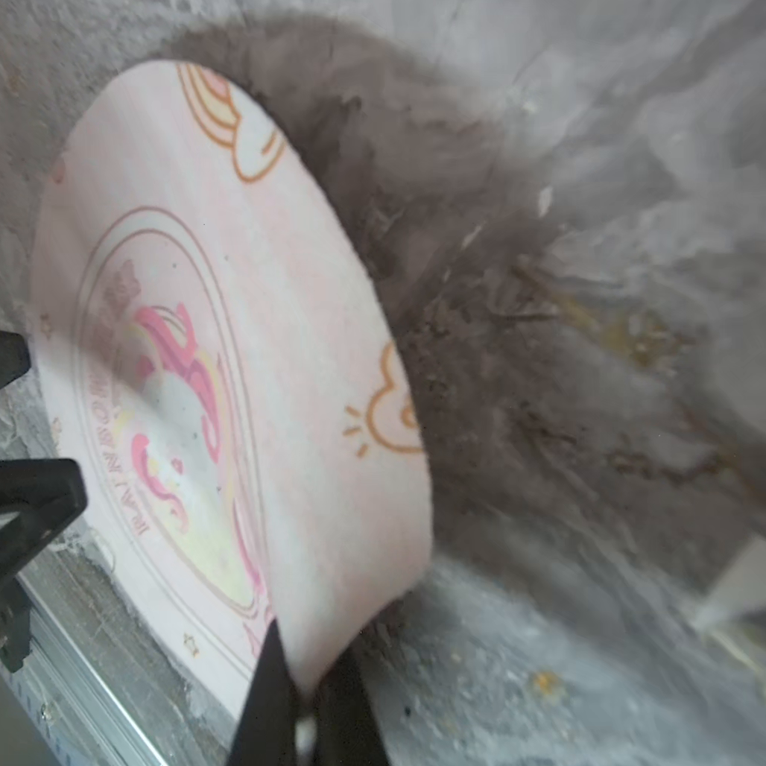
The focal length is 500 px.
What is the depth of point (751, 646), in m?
0.077
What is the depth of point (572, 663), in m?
0.095
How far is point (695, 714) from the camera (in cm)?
8.4
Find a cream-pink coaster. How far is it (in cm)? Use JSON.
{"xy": [226, 380], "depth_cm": 11.7}
